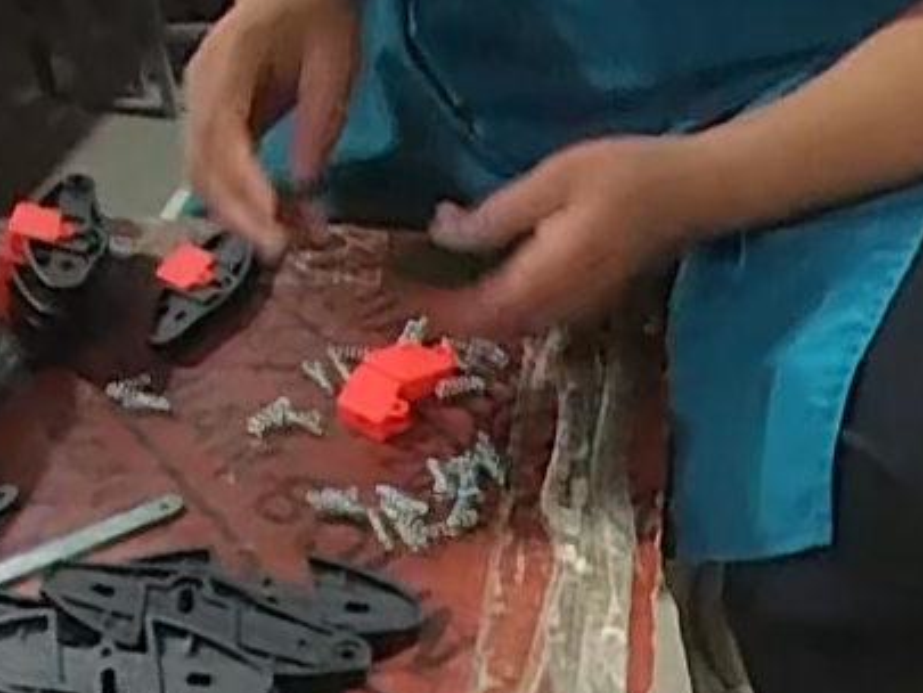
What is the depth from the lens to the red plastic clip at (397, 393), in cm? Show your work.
Opposite edges: (444, 341), (363, 435)
Actual size across the view ≈ 5.7 cm
Size in pixels = sqrt((444 - 363)^2 + (435 - 341)^2) = 124 px
Focal length ≈ 1340 px
Distance from the camera = focal length * actual size / size in pixels = 1340 * 5.7 / 124 = 61.6 cm
